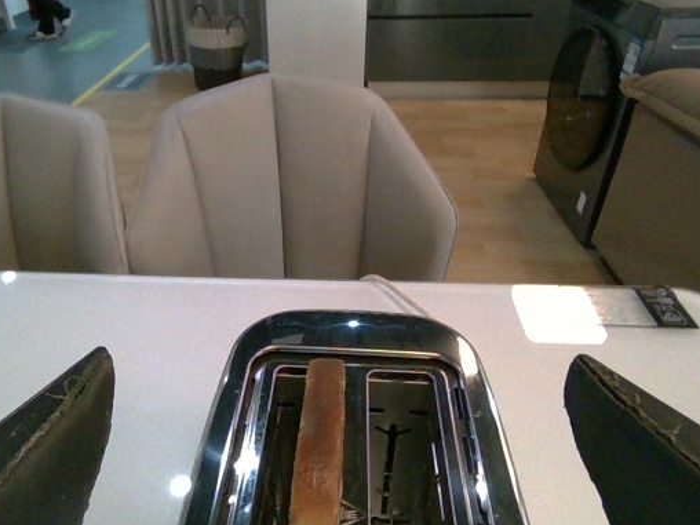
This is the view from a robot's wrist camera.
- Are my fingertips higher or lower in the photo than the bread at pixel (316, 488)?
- higher
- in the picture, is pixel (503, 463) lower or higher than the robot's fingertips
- lower
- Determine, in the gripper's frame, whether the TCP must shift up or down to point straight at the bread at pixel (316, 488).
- down
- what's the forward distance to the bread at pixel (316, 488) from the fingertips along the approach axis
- approximately 0.054 m
